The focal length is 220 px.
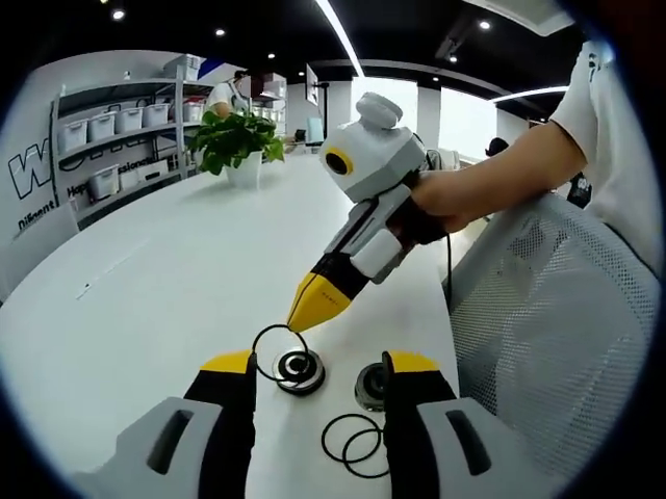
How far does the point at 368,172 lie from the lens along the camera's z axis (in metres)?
0.156

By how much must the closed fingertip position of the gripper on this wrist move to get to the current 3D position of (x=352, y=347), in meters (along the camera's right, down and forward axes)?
(0.019, 0.033, 0.085)

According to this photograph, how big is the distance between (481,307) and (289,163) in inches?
50.75

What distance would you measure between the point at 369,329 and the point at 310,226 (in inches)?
10.63

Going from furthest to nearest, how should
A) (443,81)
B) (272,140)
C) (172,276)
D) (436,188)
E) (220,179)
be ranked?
(443,81), (220,179), (272,140), (172,276), (436,188)

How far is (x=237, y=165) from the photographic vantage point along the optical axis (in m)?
0.676

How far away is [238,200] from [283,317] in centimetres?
49.1

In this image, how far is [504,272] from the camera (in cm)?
19.6

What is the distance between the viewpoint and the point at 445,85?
3.802m

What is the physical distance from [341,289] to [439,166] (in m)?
0.904

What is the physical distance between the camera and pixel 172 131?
193.9 centimetres

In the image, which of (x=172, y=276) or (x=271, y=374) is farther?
(x=172, y=276)

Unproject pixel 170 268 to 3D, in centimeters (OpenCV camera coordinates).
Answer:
(-26.3, 2.5, 29.6)

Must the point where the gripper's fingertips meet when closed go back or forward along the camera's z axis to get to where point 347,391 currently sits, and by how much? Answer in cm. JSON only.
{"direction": "forward", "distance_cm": 4.4}

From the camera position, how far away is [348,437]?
0.403 feet

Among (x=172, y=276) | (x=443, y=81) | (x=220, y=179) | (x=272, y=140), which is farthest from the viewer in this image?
(x=443, y=81)

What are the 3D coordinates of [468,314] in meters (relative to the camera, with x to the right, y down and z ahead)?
(0.171, 0.074, 0.222)

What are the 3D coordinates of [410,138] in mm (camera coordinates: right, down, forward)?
(63, -89, 145)

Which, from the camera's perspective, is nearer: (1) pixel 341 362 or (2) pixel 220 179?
(1) pixel 341 362

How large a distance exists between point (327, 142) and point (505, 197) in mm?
179

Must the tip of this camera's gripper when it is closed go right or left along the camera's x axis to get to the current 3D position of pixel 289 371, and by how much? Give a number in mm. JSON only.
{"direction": "left", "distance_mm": 34}

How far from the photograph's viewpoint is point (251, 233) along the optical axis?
1.339 feet

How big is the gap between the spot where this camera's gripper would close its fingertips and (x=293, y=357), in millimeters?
66

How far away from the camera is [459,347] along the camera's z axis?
0.675 ft

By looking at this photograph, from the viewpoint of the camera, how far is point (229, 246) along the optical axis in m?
0.361

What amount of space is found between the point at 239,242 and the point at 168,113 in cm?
241.4

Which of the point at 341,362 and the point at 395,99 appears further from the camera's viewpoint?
the point at 395,99
